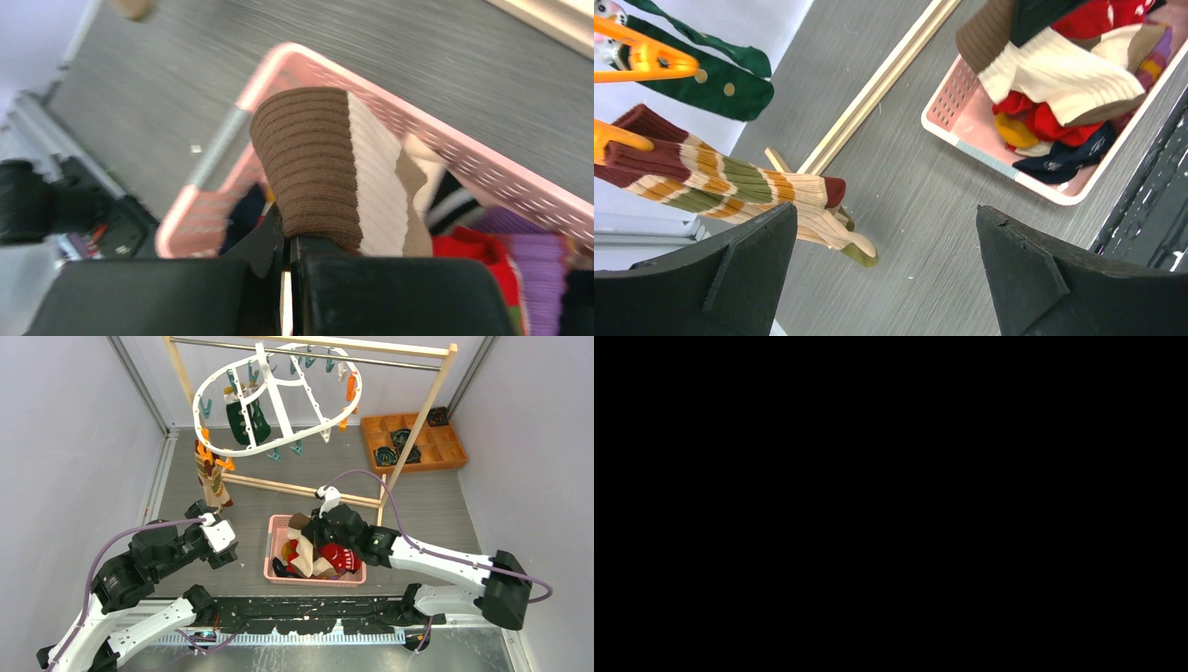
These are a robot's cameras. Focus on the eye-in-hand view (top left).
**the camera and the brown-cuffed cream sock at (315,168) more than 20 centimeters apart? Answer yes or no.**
no

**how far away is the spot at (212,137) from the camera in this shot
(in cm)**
35.8 centimeters

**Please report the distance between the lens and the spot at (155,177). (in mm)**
387 millimeters

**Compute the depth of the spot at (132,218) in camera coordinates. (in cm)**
38.1 centimeters

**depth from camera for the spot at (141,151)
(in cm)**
40.2 centimeters

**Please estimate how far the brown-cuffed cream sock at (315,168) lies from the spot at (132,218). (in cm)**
35.4 centimeters

